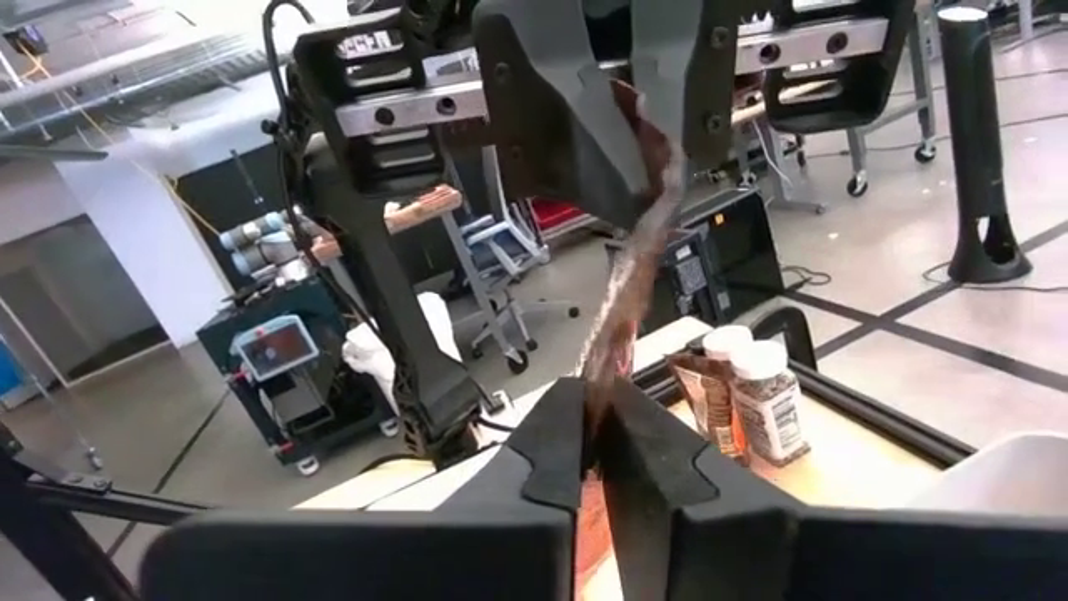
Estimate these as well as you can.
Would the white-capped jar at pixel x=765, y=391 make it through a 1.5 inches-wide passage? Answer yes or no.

No

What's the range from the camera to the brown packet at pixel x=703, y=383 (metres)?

It's 0.485 metres away.

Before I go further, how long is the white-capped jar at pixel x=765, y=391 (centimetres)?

Around 11.1 centimetres, longest side.

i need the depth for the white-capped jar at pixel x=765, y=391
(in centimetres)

It's about 46.3 centimetres away.

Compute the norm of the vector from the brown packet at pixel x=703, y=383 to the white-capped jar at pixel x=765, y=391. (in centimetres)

It's about 5.2 centimetres.

